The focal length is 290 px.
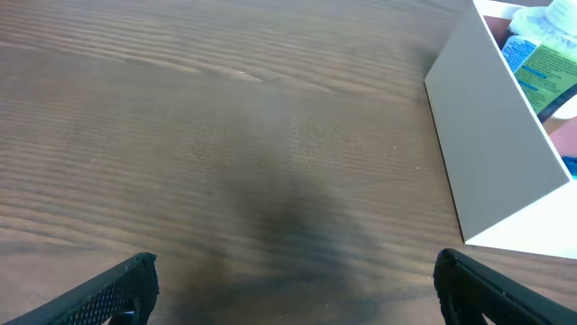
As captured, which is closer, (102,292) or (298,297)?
(102,292)

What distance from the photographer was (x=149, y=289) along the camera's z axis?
0.093 m

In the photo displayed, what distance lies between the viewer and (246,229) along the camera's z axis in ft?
0.676

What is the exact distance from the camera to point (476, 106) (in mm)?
226

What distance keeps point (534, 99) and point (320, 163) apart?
0.182 m

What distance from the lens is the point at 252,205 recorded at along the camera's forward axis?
0.217m

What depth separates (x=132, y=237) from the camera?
193 mm

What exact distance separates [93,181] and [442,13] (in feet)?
1.579

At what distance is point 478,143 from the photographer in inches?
8.57

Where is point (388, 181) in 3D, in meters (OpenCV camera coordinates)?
(0.081, 0.016, 0.243)

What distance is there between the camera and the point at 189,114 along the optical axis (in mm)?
259

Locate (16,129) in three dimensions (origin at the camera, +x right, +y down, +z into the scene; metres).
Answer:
(-0.217, -0.026, 0.229)

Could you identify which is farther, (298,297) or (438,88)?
(438,88)

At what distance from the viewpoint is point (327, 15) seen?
0.382 metres

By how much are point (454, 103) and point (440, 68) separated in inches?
2.17

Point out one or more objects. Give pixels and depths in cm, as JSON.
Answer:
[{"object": "blue-green label", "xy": [541, 67], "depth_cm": 22.0}]

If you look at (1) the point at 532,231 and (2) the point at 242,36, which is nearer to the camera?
(1) the point at 532,231

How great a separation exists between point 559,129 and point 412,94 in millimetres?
158
